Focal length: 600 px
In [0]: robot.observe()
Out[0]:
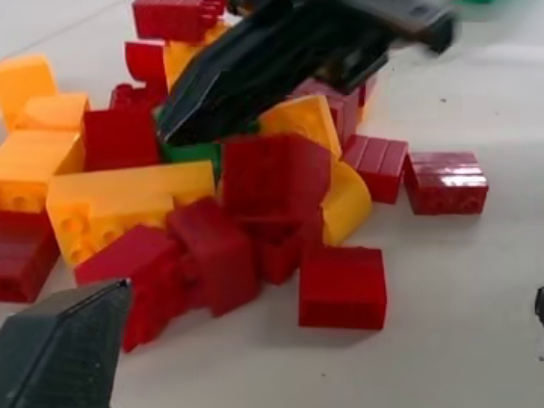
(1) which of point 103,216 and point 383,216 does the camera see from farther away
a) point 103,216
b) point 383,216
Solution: b)
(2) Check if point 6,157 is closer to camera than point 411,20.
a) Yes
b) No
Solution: b)
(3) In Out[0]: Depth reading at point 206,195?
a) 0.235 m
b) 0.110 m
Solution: a)
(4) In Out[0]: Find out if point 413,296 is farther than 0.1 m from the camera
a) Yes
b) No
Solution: a)
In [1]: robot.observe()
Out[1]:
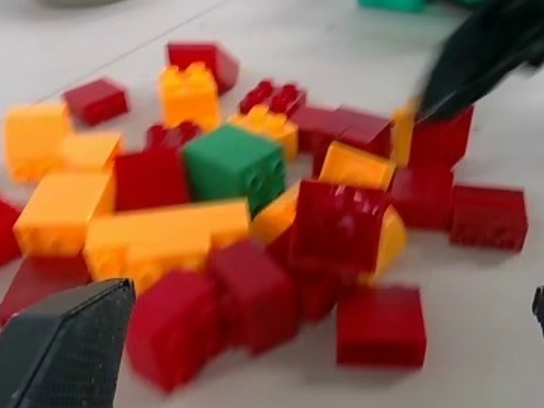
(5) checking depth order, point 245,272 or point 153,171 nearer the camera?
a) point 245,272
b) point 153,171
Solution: a)
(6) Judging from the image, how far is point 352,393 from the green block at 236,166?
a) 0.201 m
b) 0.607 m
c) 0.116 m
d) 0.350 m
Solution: c)
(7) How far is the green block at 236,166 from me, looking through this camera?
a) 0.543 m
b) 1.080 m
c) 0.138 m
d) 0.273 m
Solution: d)
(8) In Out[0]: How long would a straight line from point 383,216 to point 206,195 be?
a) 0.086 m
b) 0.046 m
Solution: a)
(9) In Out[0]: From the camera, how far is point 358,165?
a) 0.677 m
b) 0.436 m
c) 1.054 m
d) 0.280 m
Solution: d)
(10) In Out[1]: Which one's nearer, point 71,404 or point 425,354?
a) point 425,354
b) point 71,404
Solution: b)
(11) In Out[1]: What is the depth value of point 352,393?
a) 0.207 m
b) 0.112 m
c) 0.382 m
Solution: a)
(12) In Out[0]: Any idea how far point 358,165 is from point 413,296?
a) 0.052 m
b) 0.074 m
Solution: b)
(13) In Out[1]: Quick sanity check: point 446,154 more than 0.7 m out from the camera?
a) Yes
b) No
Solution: b)
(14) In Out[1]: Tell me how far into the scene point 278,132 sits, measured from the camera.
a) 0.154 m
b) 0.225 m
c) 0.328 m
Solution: c)
